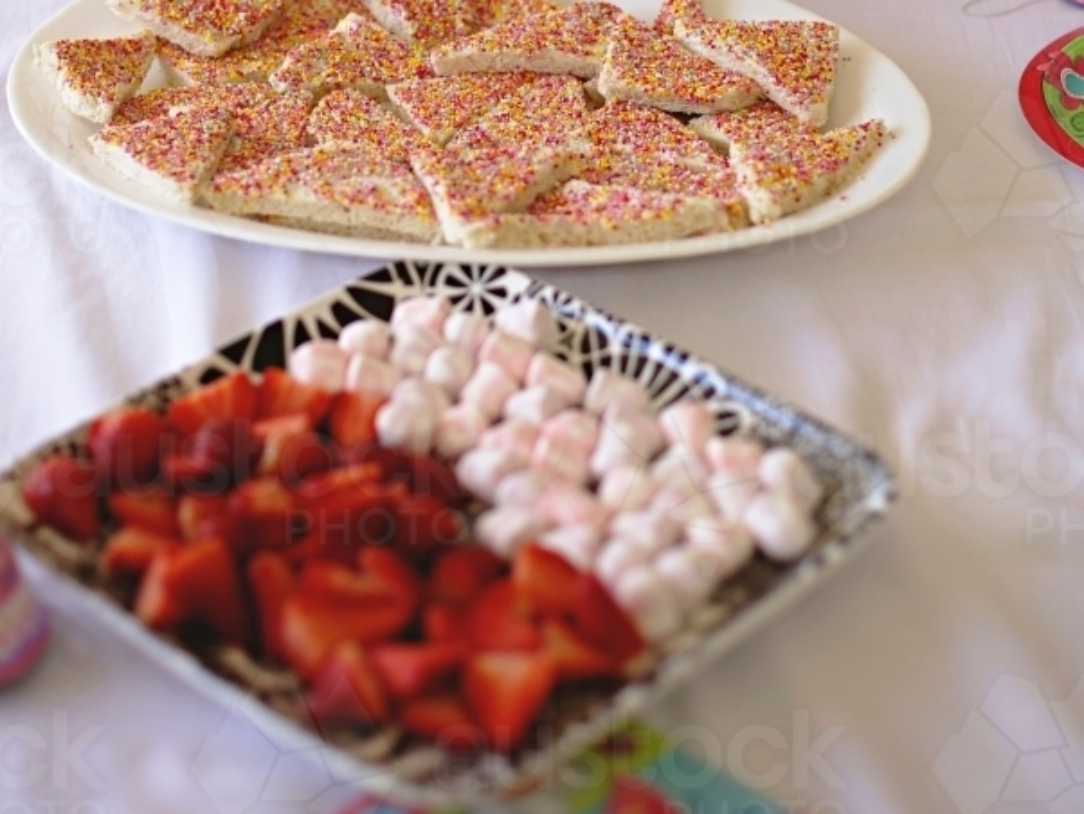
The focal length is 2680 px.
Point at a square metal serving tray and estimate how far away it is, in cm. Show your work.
Pixel: (577, 703)
Edge pixels: (29, 551), (894, 487)
Size in the image = √((894 − 29)² + (551 − 487)²) = 867 px
Real size ≈ 36.3 cm
Depth = focal length × real size / size in the image = 2680 × 36.3 / 867 = 112.2 cm
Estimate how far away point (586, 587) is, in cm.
109.3
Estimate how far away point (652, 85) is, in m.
1.406
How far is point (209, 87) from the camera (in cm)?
141.3
